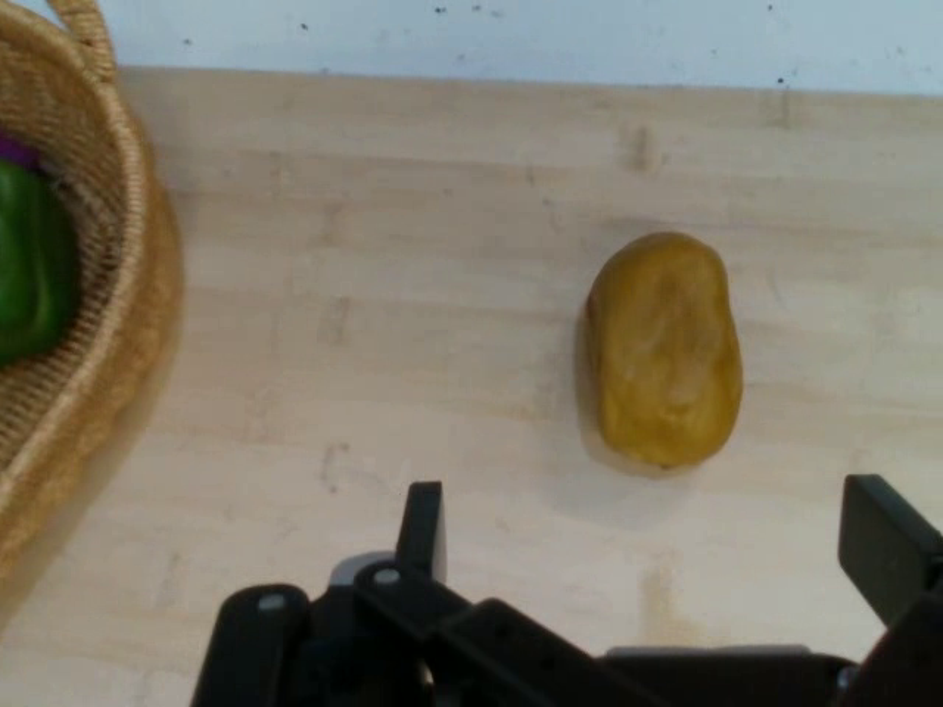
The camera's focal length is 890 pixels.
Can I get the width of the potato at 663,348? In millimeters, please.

57mm

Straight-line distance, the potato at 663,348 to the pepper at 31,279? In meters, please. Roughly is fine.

0.27m

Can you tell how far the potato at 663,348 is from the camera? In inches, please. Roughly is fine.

13in

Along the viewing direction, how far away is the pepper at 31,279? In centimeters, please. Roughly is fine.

39cm

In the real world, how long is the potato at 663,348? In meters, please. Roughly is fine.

0.09m

